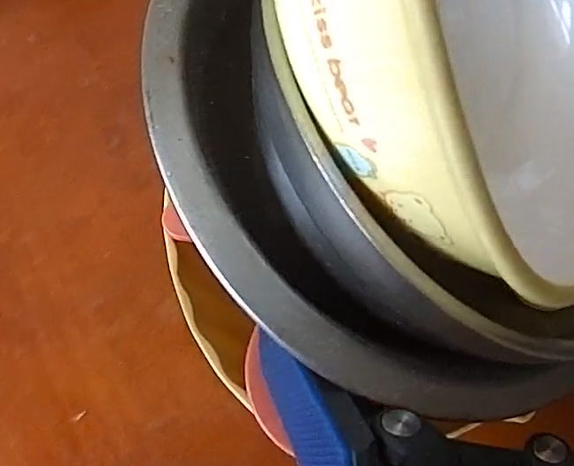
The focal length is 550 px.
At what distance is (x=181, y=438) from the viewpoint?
0.15 m

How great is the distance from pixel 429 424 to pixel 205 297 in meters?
0.07

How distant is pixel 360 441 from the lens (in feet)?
0.27

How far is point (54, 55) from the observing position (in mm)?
205

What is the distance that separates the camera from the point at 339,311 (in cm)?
9.6

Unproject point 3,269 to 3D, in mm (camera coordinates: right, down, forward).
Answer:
(-93, 14, 163)

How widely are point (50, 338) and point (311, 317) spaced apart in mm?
103

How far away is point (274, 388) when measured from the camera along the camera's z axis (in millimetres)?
109

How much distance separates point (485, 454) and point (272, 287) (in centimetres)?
4.9

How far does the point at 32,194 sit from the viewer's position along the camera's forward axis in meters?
0.18

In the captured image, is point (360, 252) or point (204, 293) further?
point (204, 293)

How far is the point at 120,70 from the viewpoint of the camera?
0.20 metres

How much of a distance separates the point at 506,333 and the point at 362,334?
0.03m

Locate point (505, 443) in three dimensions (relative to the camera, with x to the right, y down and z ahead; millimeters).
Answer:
(76, 68, 160)

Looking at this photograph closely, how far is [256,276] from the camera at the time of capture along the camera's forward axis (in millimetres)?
89

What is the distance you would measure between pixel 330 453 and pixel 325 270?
0.101 feet

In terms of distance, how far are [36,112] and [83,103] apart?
1.9 cm

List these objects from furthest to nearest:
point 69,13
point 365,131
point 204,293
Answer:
point 69,13 > point 204,293 > point 365,131

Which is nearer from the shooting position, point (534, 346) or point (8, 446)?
point (534, 346)

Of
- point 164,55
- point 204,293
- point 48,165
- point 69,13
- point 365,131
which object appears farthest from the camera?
point 69,13

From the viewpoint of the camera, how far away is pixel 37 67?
20.1 centimetres

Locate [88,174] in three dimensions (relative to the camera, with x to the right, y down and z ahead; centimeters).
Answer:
(-7.0, -2.0, 18.2)
